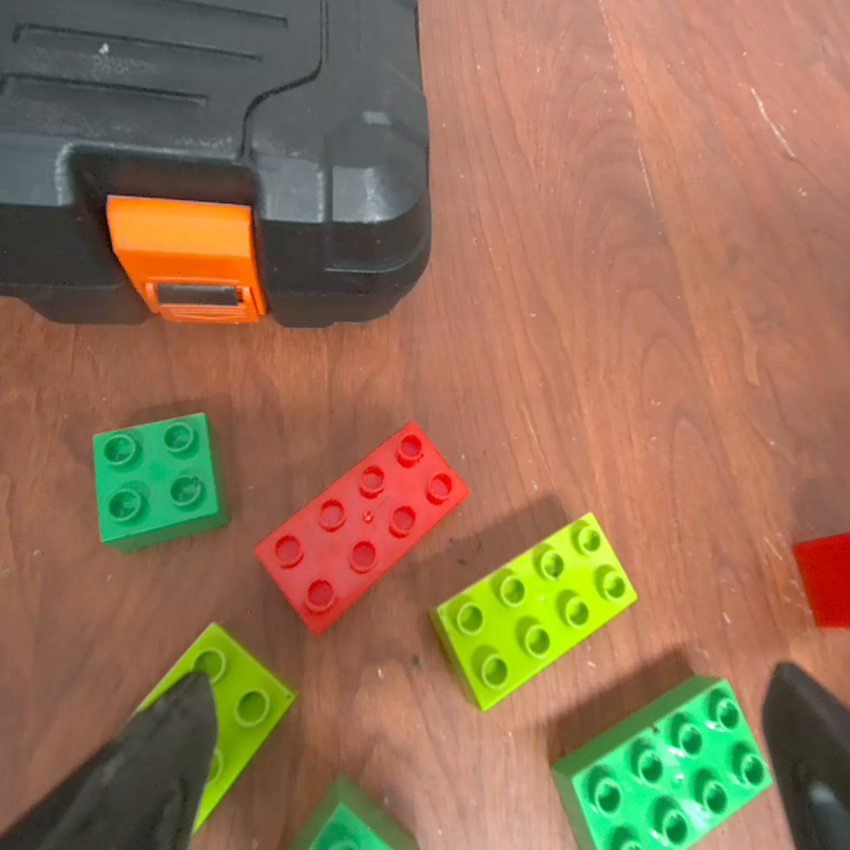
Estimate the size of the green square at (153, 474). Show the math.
Physical size: about 3.5 cm
Opposite edges: (143, 424), (167, 540)
Apparent size = sqrt((167 - 143)^2 + (540 - 424)^2) = 118 px
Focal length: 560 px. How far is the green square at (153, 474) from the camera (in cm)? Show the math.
Depth = focal length * physical size / apparent size = 560 * 3.5 / 118 = 16.6 cm
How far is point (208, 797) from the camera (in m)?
0.145
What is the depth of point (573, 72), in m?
0.320
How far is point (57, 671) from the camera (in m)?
0.164
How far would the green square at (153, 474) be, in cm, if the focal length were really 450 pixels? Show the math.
Depth = focal length * physical size / apparent size = 450 * 3.5 / 118 = 13.3 cm
